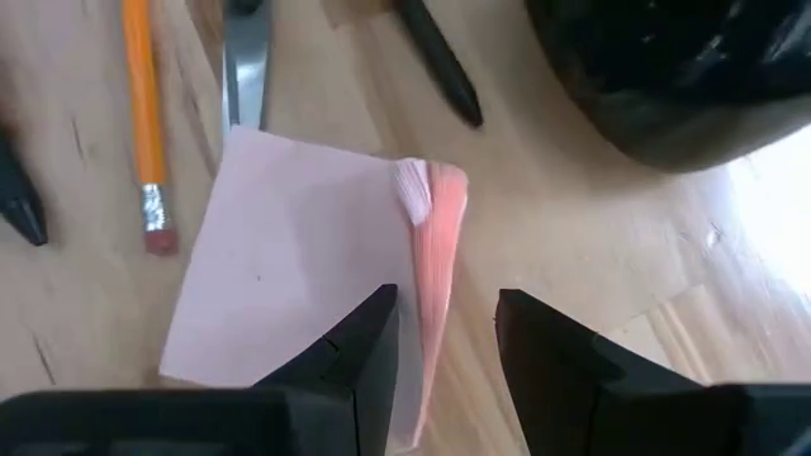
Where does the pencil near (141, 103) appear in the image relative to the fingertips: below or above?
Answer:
above
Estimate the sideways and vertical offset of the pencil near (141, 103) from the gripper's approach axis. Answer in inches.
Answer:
left: 3.8 in, up: 1.9 in
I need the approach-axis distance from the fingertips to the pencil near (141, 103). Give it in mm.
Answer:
39 mm
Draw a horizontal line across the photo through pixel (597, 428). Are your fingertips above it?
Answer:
yes
